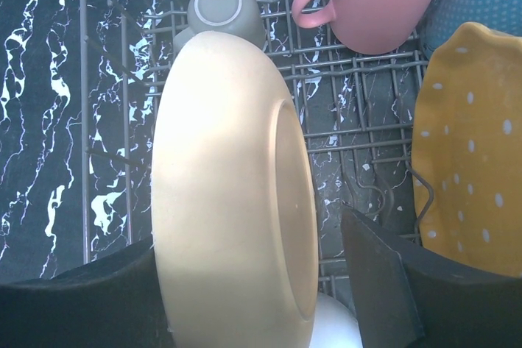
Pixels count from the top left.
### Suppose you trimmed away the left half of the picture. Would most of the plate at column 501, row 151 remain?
Yes.

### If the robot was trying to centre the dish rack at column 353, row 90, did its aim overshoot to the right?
No.

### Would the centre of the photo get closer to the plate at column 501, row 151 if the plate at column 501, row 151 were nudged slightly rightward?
No.

